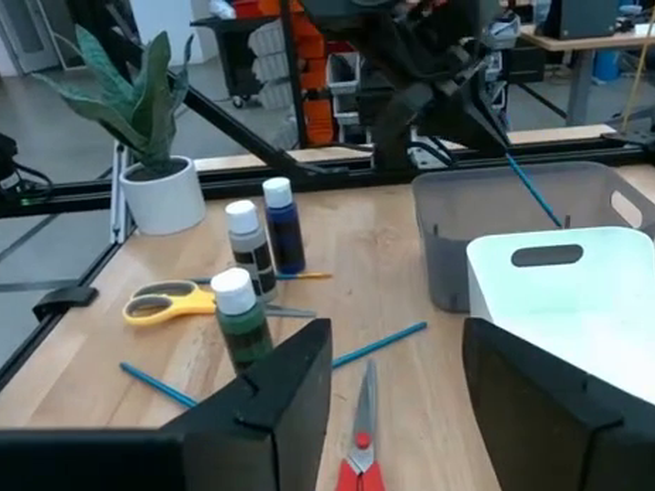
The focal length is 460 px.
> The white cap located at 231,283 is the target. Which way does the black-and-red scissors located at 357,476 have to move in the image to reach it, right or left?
left
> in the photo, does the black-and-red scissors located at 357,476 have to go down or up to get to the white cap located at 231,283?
up
